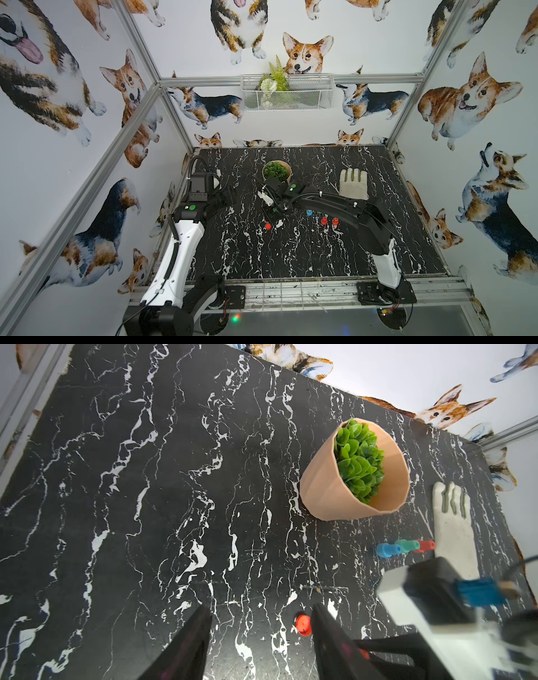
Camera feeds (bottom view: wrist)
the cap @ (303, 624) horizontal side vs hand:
right
